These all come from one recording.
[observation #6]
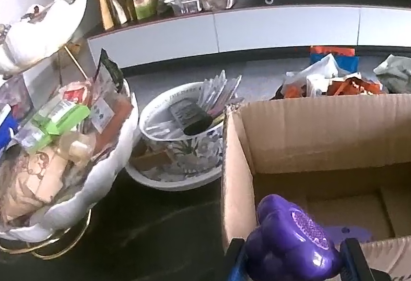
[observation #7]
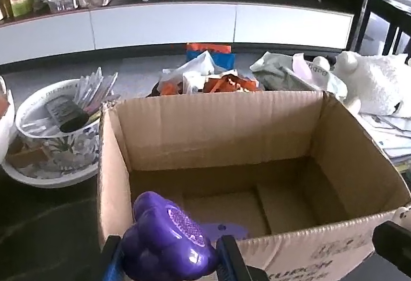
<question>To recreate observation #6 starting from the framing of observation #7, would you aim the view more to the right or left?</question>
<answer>left</answer>
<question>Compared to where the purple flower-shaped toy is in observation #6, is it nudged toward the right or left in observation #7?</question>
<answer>left</answer>
